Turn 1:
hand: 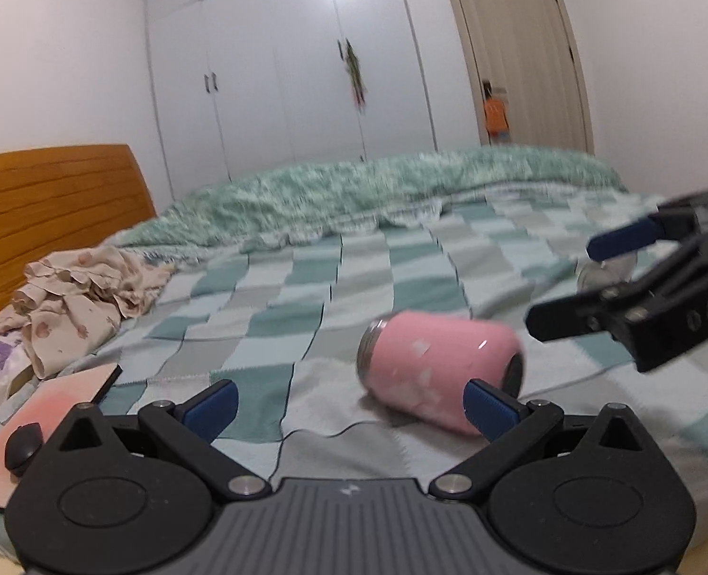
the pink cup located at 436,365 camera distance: 21.8 cm
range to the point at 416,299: 46.1 cm
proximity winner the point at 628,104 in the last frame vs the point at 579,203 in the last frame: the point at 579,203 in the last frame
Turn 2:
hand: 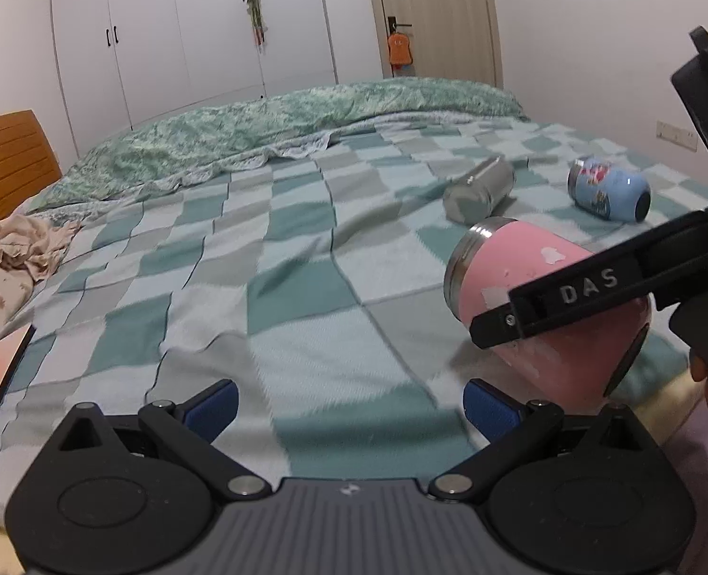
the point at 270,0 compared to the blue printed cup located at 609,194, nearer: the blue printed cup located at 609,194
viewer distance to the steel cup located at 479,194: 39.0 cm
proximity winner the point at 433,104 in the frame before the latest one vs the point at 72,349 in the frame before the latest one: the point at 72,349 in the frame before the latest one
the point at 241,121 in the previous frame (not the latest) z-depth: 190.3 cm
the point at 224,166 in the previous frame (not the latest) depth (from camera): 199.6 cm
